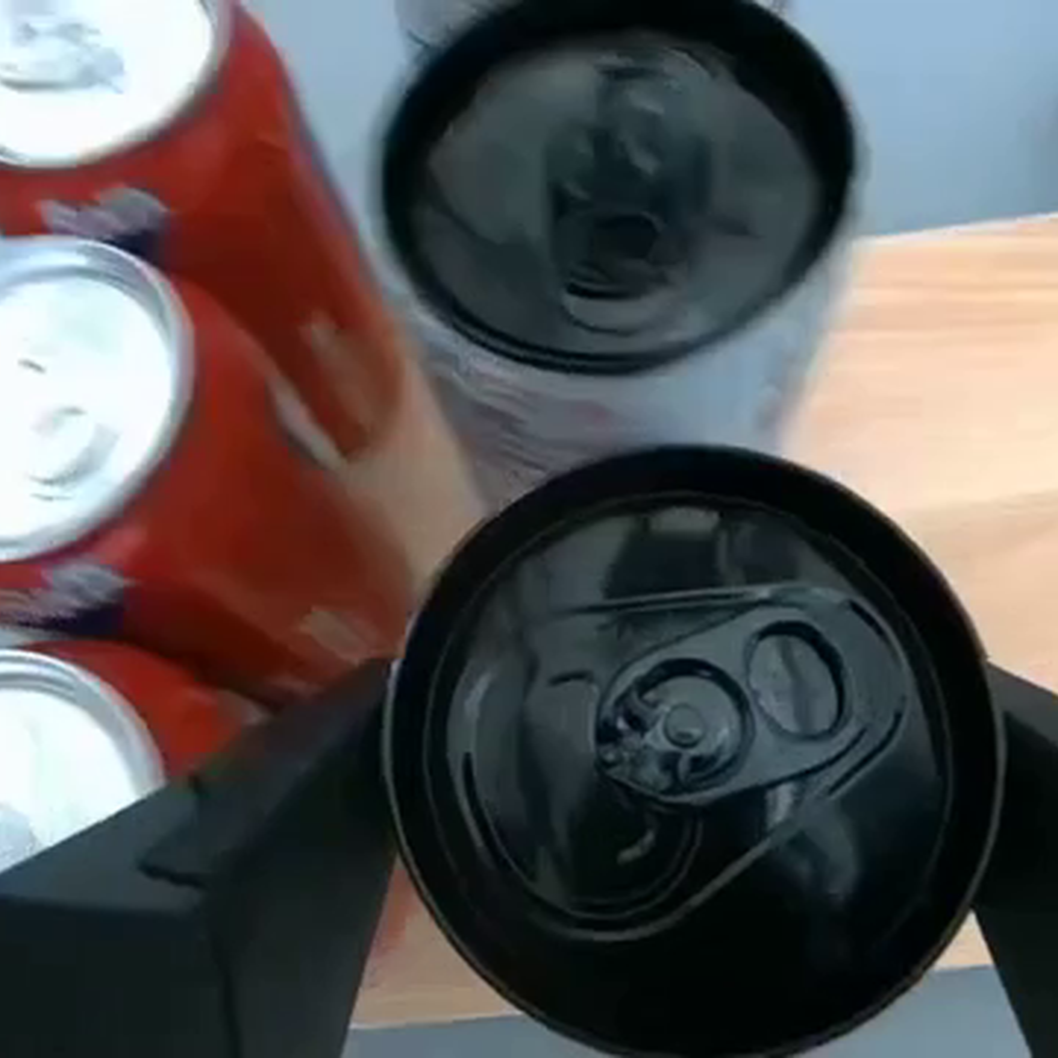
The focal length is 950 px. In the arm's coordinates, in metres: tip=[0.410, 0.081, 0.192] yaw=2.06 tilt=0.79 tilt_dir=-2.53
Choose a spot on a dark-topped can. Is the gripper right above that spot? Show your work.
Dark-topped can: pixel (689, 733)
Where the gripper would land: (641, 696)
Error right in the picture ≈ 0.004 m
Error up in the picture ≈ -0.009 m
Picture right, in the arm's axes = (cos(yaw), sin(yaw)) = (cos(2.06), sin(2.06)) = (-0.470, 0.883)
Picture up, in the arm's axes = (-sin(yaw), cos(yaw)) = (-0.883, -0.470)
Move = error right * picture right + error up * picture up = 0.004 * (-0.470, 0.883) + (-0.009) * (-0.883, -0.470) = (0.006, 0.008) m
Target = tip + move = (0.410, 0.081) + (0.006, 0.008) = (0.416, 0.089) m
Length of the move = sqrt(0.006^2 + 0.008^2) = 0.010 m
Lined up (within 0.02 m)? 0.010 < 0.02, so yes
